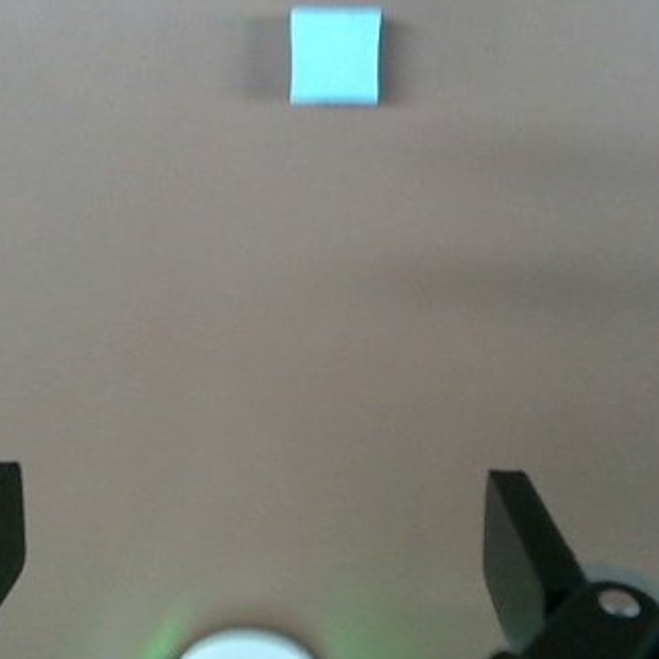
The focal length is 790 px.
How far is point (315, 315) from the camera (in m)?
0.630
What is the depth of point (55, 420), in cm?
65.7
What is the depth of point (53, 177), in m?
0.608
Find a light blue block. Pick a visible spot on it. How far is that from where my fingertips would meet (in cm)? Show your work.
Where the fingertips would meet: at (255, 514), depth ~ 16.4 cm
Light blue block: at (335, 37), depth ~ 52.4 cm
Forward = object depth - fingertip depth = 52.4 - 16.4 = 36.0 cm
Right of the fingertips ~ 3.1 cm
Down from the fingertips ~ -18.2 cm
Straight-line distance = sqrt(forward**2 + right**2 + down**2) = sqrt(36.0**2 + 3.1**2 + (-18.2)**2) = 40.5 cm
